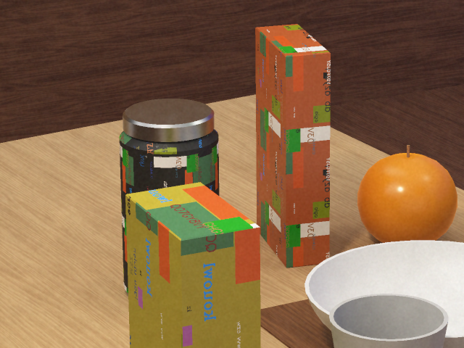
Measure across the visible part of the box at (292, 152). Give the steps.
Real span ≈ 20.0 cm
Edges: (292, 24), (292, 267)
Apparent span = 267 - 24 = 243 px
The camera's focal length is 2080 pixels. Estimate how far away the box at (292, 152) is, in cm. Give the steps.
Depth = focal length × real span / apparent span = 2080 × 20.0 / 243 = 171.2 cm
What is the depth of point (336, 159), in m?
1.949
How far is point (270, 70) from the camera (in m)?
1.683
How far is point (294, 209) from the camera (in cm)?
168.0
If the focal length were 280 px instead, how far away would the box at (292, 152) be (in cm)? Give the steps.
Depth = focal length × real span / apparent span = 280 × 20.0 / 243 = 23.0 cm
